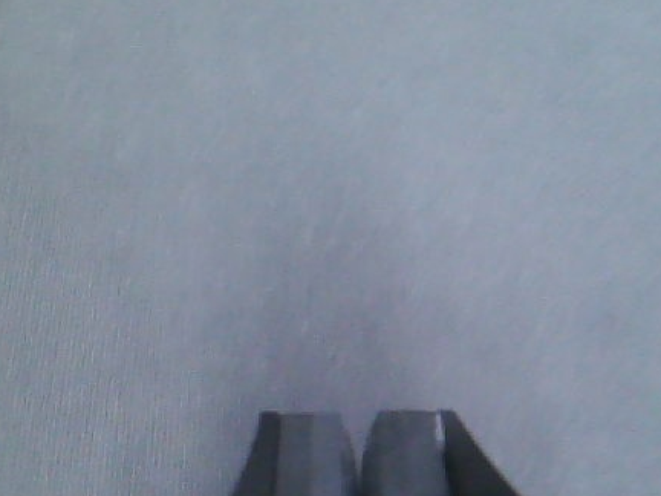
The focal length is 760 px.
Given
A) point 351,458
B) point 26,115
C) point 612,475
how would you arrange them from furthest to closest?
point 26,115 → point 612,475 → point 351,458

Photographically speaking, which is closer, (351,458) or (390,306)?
(351,458)

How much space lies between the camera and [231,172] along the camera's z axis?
15.70 inches

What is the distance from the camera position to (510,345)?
0.36m

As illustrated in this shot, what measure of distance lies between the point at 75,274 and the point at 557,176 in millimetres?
253

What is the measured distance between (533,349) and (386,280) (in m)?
0.08

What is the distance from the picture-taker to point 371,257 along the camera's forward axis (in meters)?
0.38

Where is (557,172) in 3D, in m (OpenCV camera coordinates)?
(0.124, -0.041, 0.409)

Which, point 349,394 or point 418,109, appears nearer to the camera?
point 349,394

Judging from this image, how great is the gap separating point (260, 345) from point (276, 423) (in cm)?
25.1

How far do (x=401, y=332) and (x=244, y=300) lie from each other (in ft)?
0.26

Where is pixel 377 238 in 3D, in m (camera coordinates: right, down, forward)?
(0.024, -0.005, 0.385)

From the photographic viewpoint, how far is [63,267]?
367 millimetres

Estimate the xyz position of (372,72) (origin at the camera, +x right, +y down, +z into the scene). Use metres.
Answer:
(0.024, -0.100, 0.434)

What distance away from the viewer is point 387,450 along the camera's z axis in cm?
10.0

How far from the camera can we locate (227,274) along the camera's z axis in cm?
37.2

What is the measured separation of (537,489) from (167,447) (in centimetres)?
16.2

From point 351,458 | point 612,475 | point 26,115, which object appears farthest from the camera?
point 26,115

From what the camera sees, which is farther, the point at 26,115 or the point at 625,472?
the point at 26,115

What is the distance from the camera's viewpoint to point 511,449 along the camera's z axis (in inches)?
13.28

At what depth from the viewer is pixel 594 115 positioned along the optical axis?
43.2cm

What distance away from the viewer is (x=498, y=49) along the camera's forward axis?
1.482 ft

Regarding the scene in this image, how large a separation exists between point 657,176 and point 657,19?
123mm
